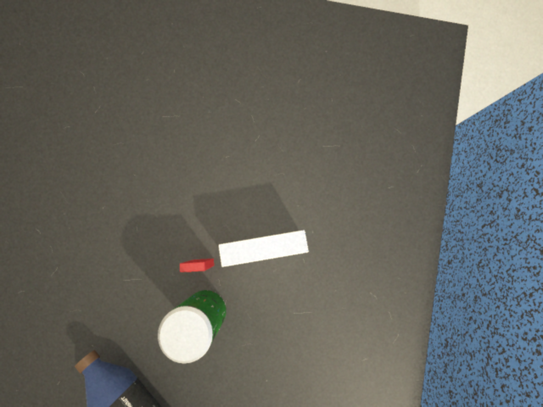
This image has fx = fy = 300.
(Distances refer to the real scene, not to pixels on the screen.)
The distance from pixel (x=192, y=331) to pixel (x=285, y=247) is 0.159 m.
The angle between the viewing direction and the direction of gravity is 6 deg.
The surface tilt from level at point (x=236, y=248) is 0 deg.
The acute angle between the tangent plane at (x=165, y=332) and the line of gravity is 90 deg.
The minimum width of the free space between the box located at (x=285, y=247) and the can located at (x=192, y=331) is 0.051 m.
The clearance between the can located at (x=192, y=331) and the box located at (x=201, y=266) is 0.037 m.
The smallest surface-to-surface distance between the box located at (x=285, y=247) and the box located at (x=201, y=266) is 0.024 m.
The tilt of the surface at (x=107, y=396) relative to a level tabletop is 21 deg.
